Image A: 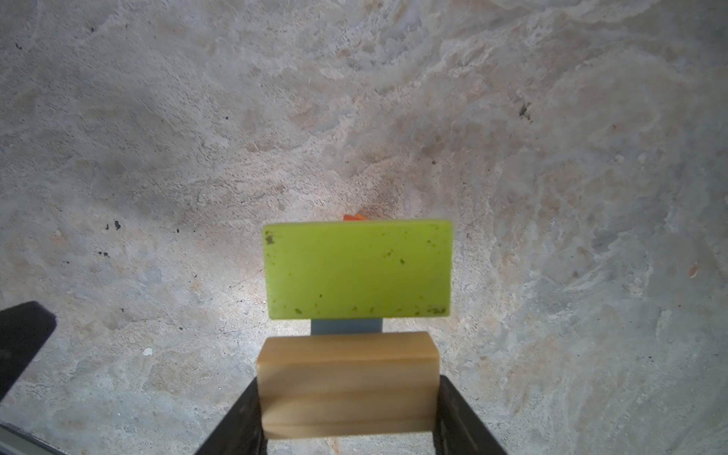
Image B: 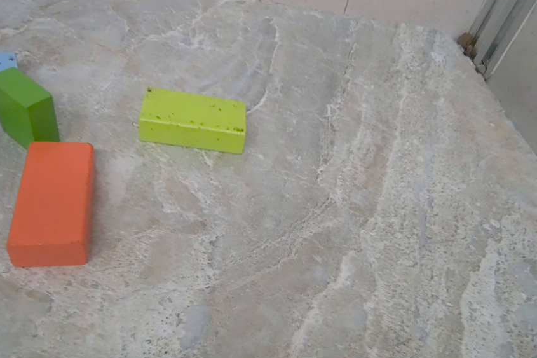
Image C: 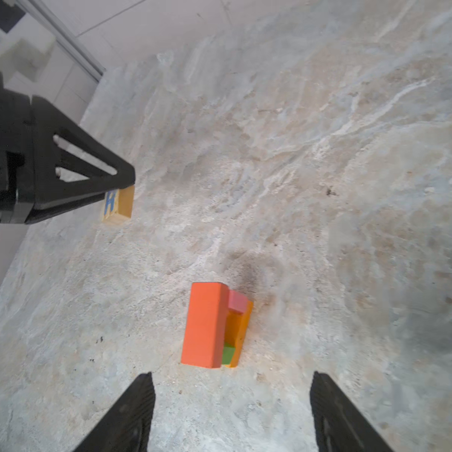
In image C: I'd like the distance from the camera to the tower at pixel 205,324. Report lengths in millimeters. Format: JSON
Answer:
{"answer_mm": 197}
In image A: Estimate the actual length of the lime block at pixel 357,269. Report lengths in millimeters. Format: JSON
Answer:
{"answer_mm": 59}
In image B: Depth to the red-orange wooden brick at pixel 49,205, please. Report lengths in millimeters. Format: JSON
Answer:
{"answer_mm": 191}
